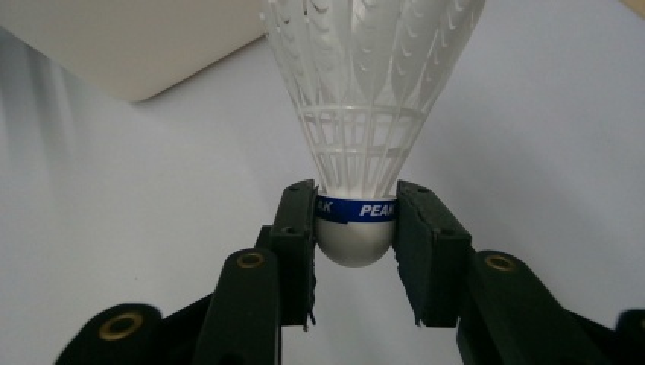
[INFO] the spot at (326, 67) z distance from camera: 7.7 centimetres
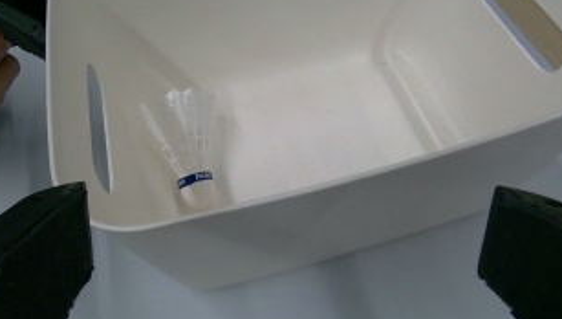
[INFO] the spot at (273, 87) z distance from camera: 32.1 centimetres
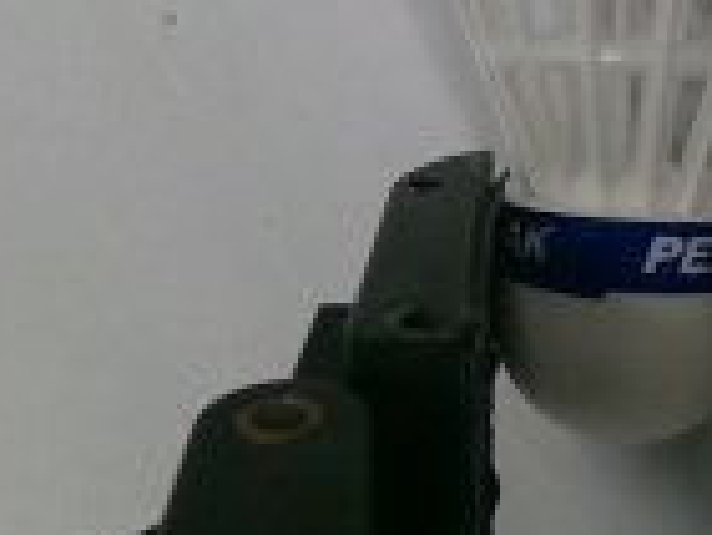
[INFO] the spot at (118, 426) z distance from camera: 13.8 centimetres
